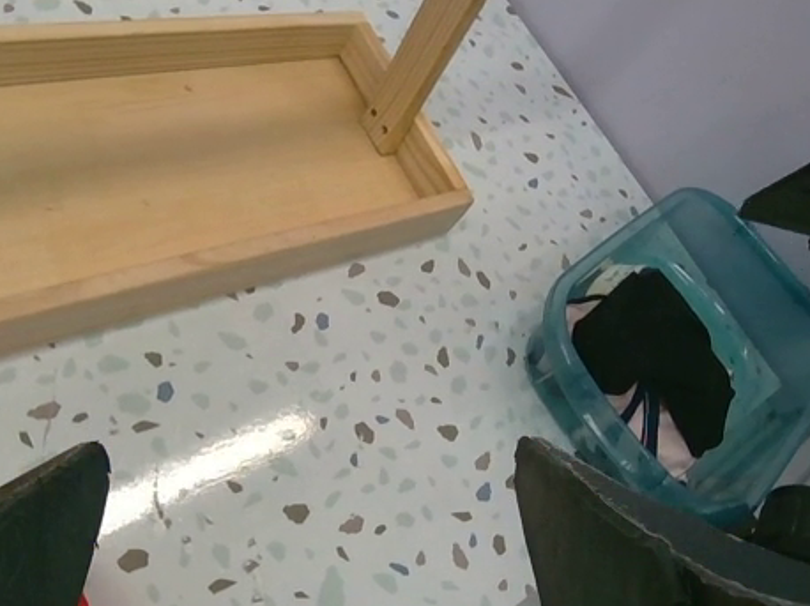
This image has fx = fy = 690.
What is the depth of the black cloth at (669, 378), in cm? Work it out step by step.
True size ≈ 17.2 cm
Edge pixels: (605, 298), (720, 442)
Apparent size = √((720 - 605)² + (442 - 298)²) = 184 px
Distance = focal length · true size / apparent size = 690 · 17.2 / 184 = 64.5 cm
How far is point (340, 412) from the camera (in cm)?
54.5
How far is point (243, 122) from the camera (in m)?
0.62
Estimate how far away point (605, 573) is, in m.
0.10
